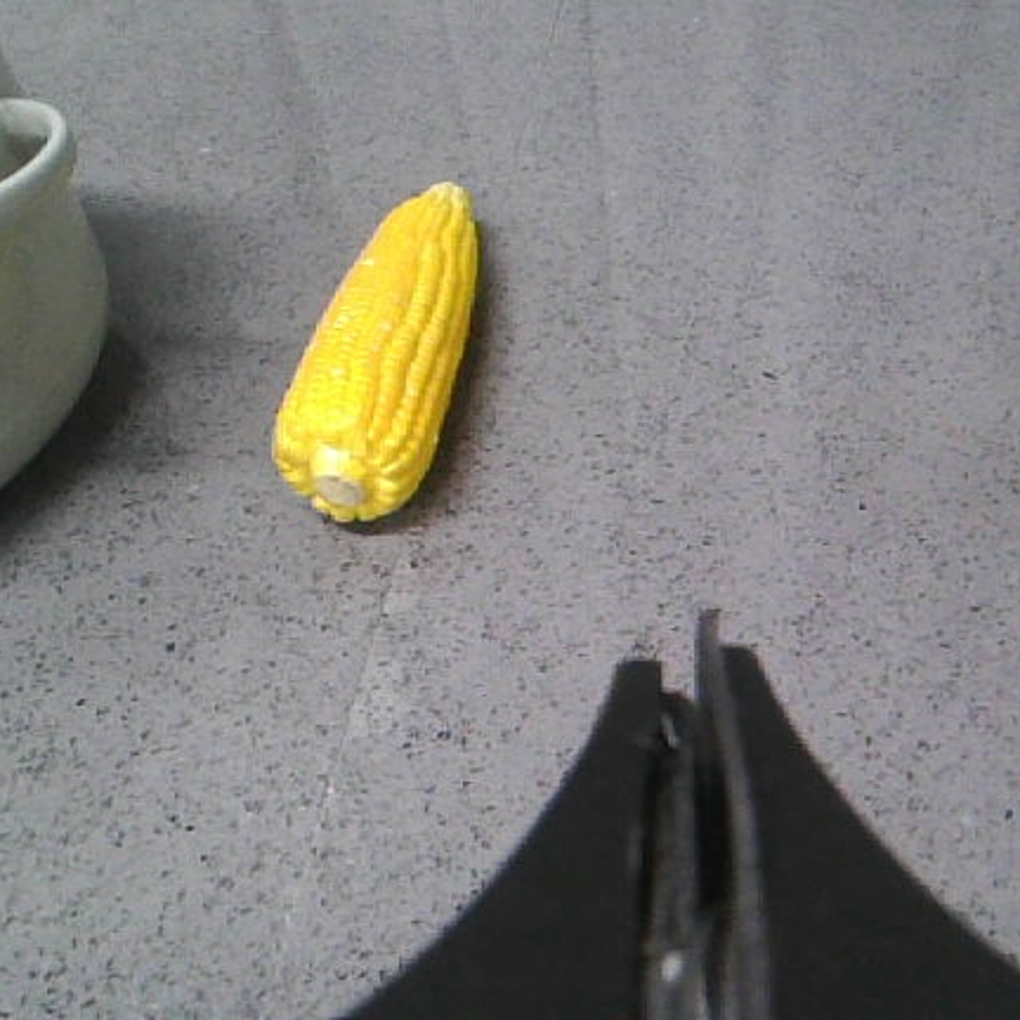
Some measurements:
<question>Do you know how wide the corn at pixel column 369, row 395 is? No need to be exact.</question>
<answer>5 cm.</answer>
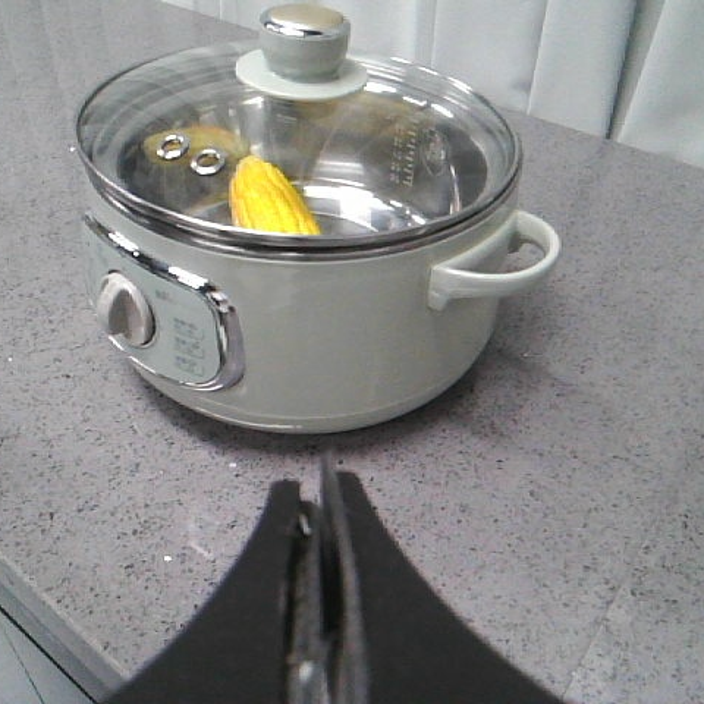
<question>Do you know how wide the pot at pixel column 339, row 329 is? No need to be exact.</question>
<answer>24 cm.</answer>
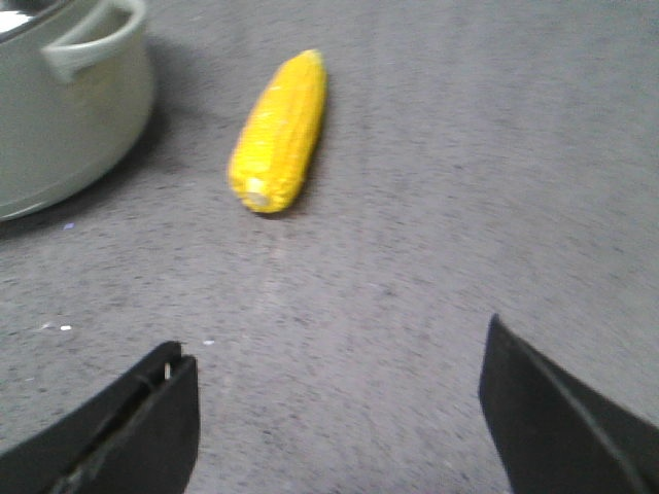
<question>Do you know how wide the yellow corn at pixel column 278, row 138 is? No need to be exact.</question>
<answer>5 cm.</answer>
